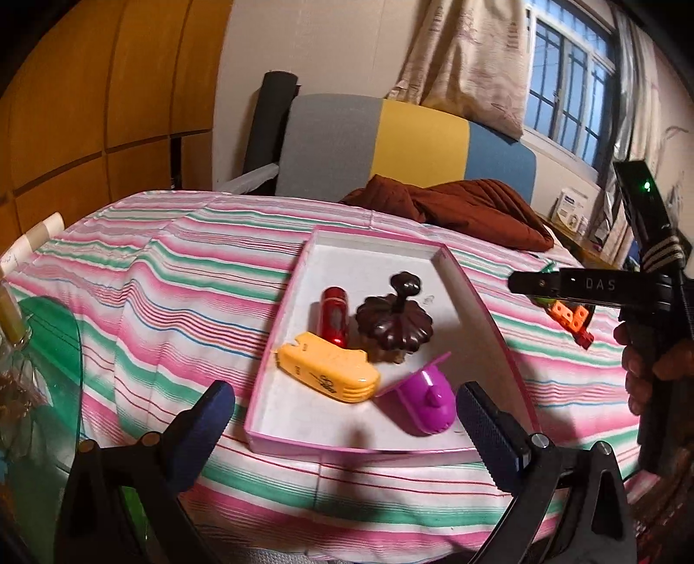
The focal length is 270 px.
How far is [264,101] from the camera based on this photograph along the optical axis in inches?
35.59

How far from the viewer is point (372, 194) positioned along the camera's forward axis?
1.760ft

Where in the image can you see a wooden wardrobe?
[87,108]

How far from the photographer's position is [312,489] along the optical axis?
12.5 centimetres

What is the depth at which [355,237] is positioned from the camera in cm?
36.0

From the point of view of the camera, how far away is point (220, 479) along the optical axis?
0.120m

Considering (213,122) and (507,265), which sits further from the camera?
(213,122)

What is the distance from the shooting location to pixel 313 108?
87.6 cm

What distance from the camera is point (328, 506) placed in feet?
0.389

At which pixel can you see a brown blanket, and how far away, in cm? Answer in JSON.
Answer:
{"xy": [469, 208], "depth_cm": 53.7}

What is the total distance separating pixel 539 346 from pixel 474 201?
54.6 cm

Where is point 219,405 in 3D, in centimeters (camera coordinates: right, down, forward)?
(-4.9, 4.0, 9.1)

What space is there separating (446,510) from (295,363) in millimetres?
141

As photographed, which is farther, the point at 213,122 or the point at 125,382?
the point at 213,122

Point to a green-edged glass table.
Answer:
(47, 372)

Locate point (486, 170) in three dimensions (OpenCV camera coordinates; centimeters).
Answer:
(58.9, -55.3, 89.7)

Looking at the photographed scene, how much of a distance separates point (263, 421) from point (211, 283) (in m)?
0.180

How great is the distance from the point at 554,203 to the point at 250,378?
69.34 inches

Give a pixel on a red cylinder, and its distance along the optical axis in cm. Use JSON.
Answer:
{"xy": [335, 313], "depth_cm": 21.4}

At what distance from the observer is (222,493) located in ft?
0.372

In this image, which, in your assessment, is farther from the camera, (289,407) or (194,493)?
(289,407)
